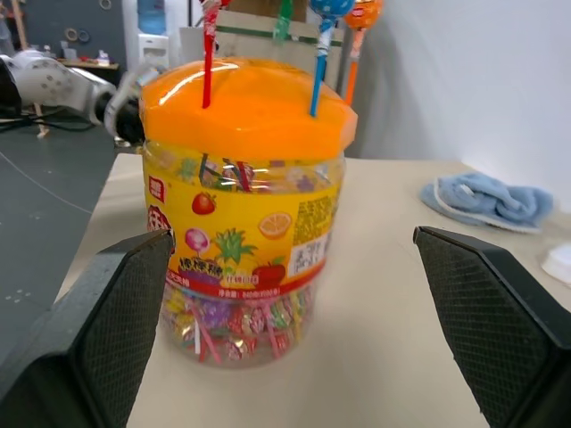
What's the range from the camera to the surface at column 177, row 293? I need it in cm.

~24.9 centimeters.

Distance between the surface at column 446, row 282 and the surface at column 177, row 293 please
I need it in cm.

~20.3 centimeters.

Between the surface at column 249, row 347 and the surface at column 273, row 165, what's the distance? I need it in cm.

~14.8 centimeters.

what depth is the surface at column 524, row 198 at
I need it in cm.

~56.8 centimeters.

How much more distant than the surface at column 446, row 282 is the surface at column 220, row 220? I need it in cm.

~11.8 centimeters.

